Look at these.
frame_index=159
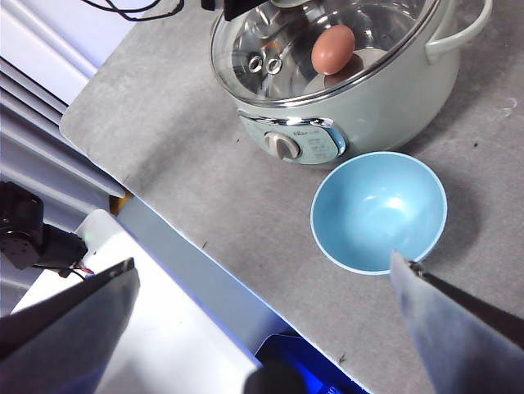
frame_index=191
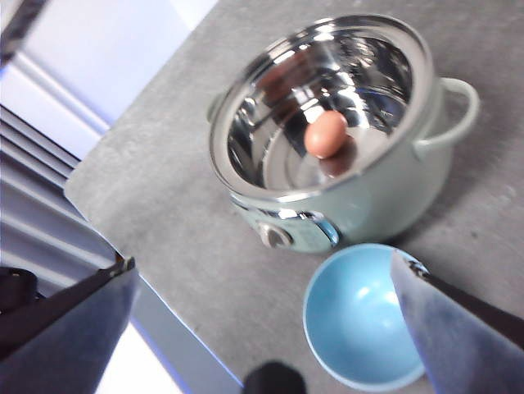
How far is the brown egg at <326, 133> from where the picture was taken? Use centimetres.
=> approximately 40.5 centimetres
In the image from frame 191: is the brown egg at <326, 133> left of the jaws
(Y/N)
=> N
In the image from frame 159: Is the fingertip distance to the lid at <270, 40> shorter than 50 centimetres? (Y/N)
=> Y
